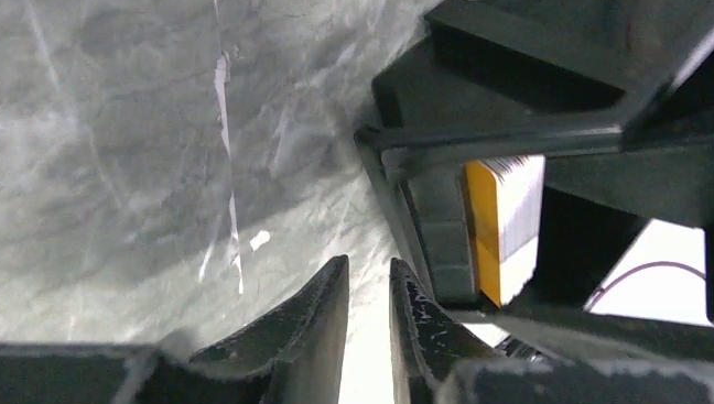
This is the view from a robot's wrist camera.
Query: What's nearer the camera in this picture, the point at x=577, y=47 or the point at x=584, y=255?
a: the point at x=584, y=255
b: the point at x=577, y=47
Result: b
Query: What's nearer the camera in this picture, the point at x=49, y=219 or the point at x=533, y=366?
a: the point at x=533, y=366
b: the point at x=49, y=219
Result: a
Query: What's nearer the camera in this picture, the point at x=367, y=307 or the point at x=322, y=120?
a: the point at x=322, y=120
b: the point at x=367, y=307
Result: a
Query: camera to the point at x=127, y=106 distance pls
a: 2.3 inches
b: 4.4 inches
Result: b
Query: Based on this photo, what's the distance between the point at x=533, y=366 and the point at x=322, y=120?
a: 5.0 inches
b: 2.4 inches
Result: a
